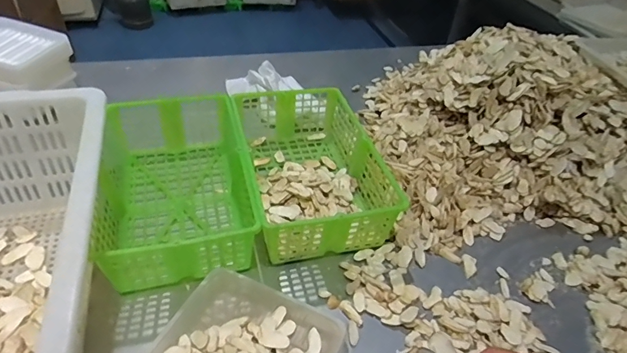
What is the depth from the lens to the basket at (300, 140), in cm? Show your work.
Edge pixels: (308, 88), (339, 253)
Physical size parallel to the image plane ≈ 29.0 cm
Size in the image = √((339 − 308)² + (253 − 88)²) = 168 px
Focal length ≈ 420 px
Depth = focal length × physical size ÷ size in the image = 420 × 29.0 ÷ 168 = 72.5 cm
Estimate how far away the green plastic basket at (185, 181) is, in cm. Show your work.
Edge pixels: (174, 98), (174, 283)
Physical size parallel to the image plane ≈ 29.1 cm
Size in the image = 283 − 98 = 185 px
Depth = focal length × physical size ÷ size in the image = 420 × 29.1 ÷ 185 = 66.1 cm
